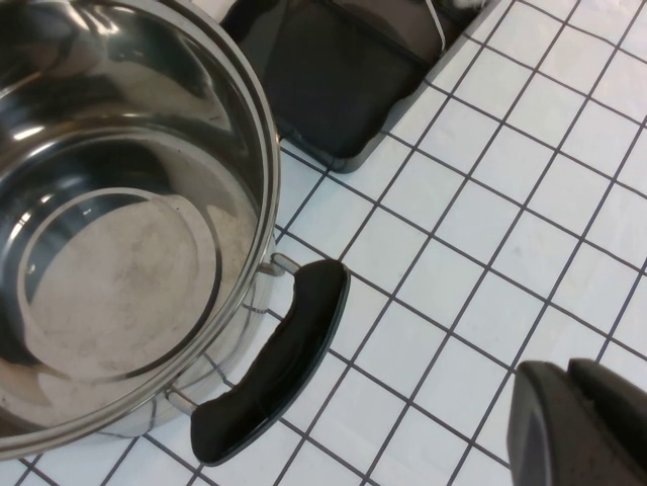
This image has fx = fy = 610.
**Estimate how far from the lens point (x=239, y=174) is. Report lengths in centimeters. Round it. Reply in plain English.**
Point (x=239, y=174) is at a depth of 40 centimeters.

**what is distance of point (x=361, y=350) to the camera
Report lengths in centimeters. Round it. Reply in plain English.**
From where the picture was taken, point (x=361, y=350) is about 38 centimeters away.

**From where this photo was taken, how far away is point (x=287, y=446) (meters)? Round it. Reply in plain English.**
Point (x=287, y=446) is at a depth of 0.37 meters.

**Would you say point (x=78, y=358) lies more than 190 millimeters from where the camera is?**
yes

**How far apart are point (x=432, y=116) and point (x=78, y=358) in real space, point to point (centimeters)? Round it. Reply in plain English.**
From point (x=432, y=116) to point (x=78, y=358) it is 29 centimeters.

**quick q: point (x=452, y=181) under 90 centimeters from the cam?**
yes

